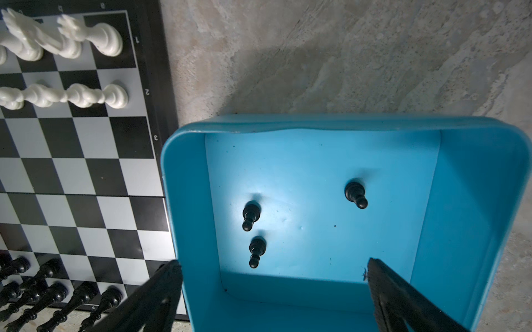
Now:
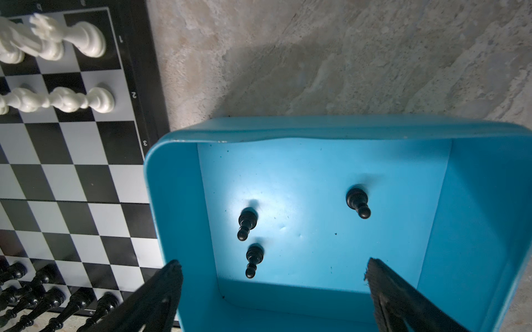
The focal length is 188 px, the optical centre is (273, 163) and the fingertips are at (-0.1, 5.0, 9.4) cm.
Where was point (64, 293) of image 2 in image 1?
[67, 288]
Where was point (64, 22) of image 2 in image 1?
[84, 23]
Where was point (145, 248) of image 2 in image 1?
[151, 240]
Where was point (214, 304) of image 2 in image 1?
[217, 297]
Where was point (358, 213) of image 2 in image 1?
[356, 204]
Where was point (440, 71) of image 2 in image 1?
[430, 74]
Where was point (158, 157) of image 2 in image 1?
[175, 147]
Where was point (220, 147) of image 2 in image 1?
[227, 142]
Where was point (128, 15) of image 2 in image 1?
[144, 18]
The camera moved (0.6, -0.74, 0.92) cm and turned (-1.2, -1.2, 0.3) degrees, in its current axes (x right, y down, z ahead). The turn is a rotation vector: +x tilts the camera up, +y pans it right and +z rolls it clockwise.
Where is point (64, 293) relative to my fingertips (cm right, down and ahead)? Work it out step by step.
Match in image 1: (67, 288)
Lens distortion: small
Corrected for the turn = (67, 288) rotated by (1.2, 1.2, -0.3) degrees = (79, 281)
Parallax in x = 79 - 64 = 15 px
Pixels from centre = 79 - 273 = -194 px
Depth = (focal length * move right - pixels from centre * move ahead) / parallax = (188 * 0.6 - (-194) * 0.92) / 15 = (112.8 - (-178.48)) / 15 = 291.28 / 15 = 19.4 cm
Right of the camera: about -21.7 cm
Down from the camera: about 12.6 cm
From the fingertips = (right, down, depth) - fingertips = (-21.7, 12.6, 19.4) - (-0.1, 5.0, 9.4) = (-21.6, 7.6, 10.0) cm
Between the fingers? no
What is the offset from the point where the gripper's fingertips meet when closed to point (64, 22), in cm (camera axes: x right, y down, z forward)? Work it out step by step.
Match in image 1: (84, 23)
Lens distortion: small
Corrected for the turn = (84, 23) rotated by (1.2, 1.2, -0.3) degrees = (88, 21)
Parallax in x = 88 - 64 = 24 px
Pixels from centre = 88 - 273 = -185 px
Depth = (focal length * move right - pixels from centre * move ahead) / parallax = (188 * 0.6 - (-185) * 0.92) / 24 = (112.8 - (-170.2)) / 24 = 283 / 24 = 11.8 cm
Right of the camera: about -13.2 cm
Down from the camera: about -8.3 cm
From the fingertips = (right, down, depth) - fingertips = (-13.2, -8.3, 11.8) - (-0.1, 5.0, 9.4) = (-13.1, -13.3, 2.4) cm
Between the fingers? no
